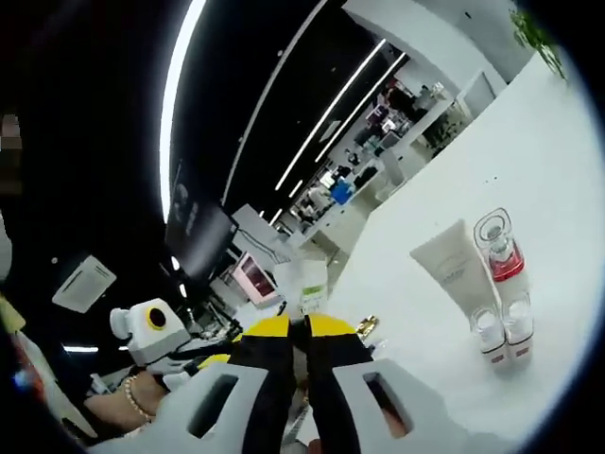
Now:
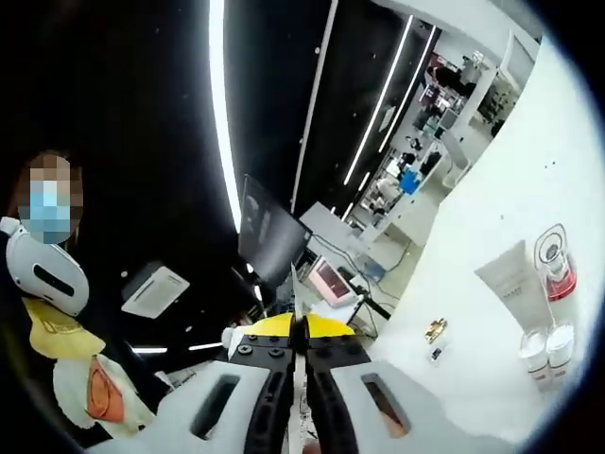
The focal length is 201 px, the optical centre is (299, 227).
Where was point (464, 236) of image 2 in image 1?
[394, 242]
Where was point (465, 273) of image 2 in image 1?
[397, 271]
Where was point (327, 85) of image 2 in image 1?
[279, 89]
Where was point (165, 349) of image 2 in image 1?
[96, 348]
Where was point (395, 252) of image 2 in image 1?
[321, 259]
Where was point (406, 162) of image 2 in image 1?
[340, 174]
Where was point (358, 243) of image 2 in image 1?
[284, 248]
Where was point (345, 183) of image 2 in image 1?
[277, 189]
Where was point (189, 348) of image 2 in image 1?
[119, 348]
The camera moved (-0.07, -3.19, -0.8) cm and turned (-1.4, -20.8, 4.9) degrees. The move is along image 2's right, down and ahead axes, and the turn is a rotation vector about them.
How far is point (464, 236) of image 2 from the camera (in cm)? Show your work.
In image 1: (394, 242)
Lens distortion: too large to triangulate
Estimated depth ≈ 49.8 cm
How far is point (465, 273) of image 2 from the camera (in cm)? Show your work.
In image 1: (397, 271)
Lens distortion: too large to triangulate
Estimated depth ≈ 37.9 cm
